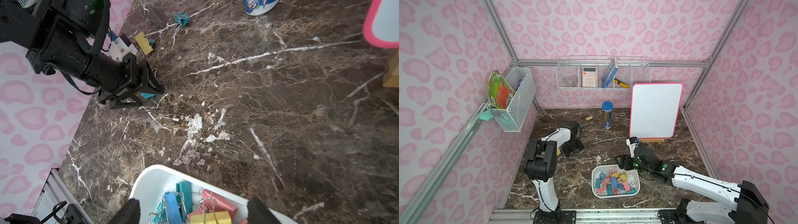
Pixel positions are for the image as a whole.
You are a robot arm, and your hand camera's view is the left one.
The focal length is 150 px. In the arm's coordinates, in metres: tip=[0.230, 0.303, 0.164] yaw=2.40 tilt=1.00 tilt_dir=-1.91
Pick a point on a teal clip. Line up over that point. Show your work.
Teal clip: at (182, 17)
Spot straight below the gripper: (232, 202)
Offset right in the image ~ -0.103 m
Offset up in the image ~ 0.398 m
Image right, in the arm's axes = (cos(yaw), sin(yaw)) = (cos(2.40), sin(2.40)) = (-0.737, 0.675)
Image up, in the arm's axes = (-sin(yaw), cos(yaw)) = (-0.675, -0.737)
Move = offset right * image right + offset up * image up = -0.103 * (-0.737, 0.675) + 0.398 * (-0.675, -0.737) = (-0.193, -0.363) m
Goal = tip + move = (0.230, 0.303) + (-0.193, -0.363) = (0.037, -0.060) m
Length of the move = sqrt((-0.193)**2 + (-0.363)**2) = 0.411 m
Lined up before moving (within 0.02 m)? 0.411 >= 0.02, so no
